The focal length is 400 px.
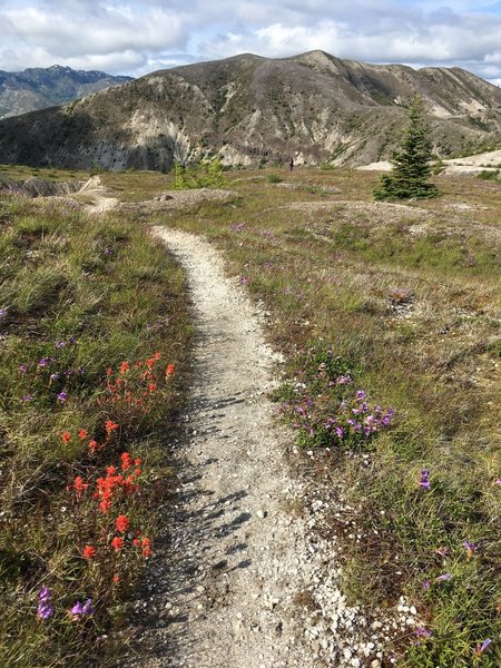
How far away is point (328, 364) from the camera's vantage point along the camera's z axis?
7.86m

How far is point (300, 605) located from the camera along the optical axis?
12.5 ft

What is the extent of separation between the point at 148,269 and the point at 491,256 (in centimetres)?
2068

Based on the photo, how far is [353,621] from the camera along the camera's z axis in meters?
3.71

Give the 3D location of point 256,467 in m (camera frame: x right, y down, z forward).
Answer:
(0.08, 1.80, 5.44)

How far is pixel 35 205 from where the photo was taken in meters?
14.3

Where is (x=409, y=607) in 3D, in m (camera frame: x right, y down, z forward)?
(1.50, 2.58, 3.79)

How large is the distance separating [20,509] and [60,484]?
18.7 inches

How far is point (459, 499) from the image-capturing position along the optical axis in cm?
495

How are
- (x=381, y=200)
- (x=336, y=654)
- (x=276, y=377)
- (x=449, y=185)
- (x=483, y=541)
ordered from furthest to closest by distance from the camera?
(x=449, y=185) → (x=381, y=200) → (x=276, y=377) → (x=483, y=541) → (x=336, y=654)

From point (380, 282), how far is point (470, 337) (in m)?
4.30

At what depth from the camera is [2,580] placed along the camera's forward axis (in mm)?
3350

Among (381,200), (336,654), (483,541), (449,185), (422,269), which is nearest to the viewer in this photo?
(336,654)

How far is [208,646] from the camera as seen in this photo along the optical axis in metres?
3.43

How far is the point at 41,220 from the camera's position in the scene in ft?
38.5

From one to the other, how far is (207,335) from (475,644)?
7.32 metres

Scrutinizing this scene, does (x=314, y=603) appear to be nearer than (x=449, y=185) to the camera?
Yes

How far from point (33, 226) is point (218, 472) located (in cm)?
942

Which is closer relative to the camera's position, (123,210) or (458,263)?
(458,263)

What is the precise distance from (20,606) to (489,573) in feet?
14.0

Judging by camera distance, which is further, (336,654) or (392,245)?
(392,245)

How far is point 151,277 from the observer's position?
38.1 feet

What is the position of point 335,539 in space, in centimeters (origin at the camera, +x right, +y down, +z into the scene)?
(95, 229, 447)
